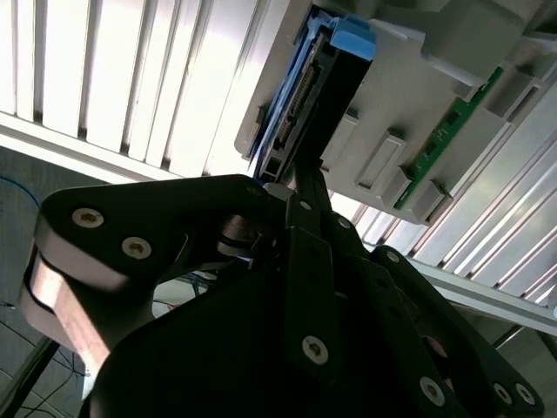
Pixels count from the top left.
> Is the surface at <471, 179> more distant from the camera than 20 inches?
Nope
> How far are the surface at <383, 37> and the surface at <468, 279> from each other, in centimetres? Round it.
29 centimetres
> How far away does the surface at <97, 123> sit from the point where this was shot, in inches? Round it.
Maybe 12 inches.
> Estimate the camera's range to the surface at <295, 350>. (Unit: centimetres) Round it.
Maybe 6 centimetres.
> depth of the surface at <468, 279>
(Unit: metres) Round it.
Its depth is about 0.40 metres.
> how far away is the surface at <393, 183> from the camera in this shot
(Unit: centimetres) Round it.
The camera is 32 centimetres from the surface at <393, 183>.
